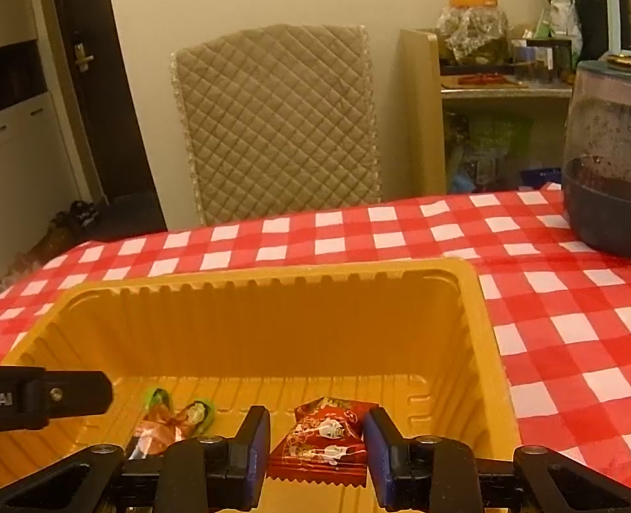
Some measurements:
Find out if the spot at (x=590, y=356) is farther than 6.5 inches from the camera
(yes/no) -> Yes.
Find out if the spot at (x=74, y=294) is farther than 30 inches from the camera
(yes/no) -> No.
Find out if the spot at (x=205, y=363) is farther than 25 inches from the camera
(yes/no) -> No.
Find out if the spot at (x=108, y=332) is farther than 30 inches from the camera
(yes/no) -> No.
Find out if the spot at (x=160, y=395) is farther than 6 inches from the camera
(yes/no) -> Yes.
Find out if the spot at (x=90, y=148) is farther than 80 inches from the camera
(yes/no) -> Yes.
